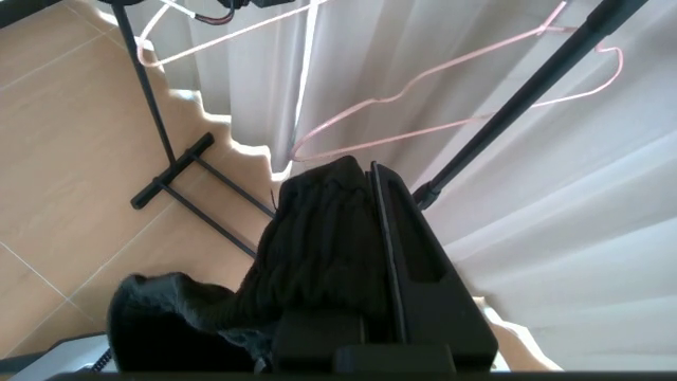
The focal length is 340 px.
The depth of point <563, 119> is 62cm.
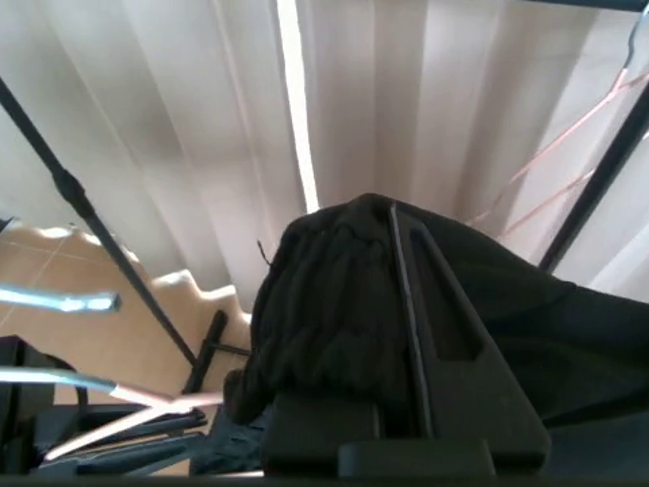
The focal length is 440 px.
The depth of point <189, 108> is 84cm.
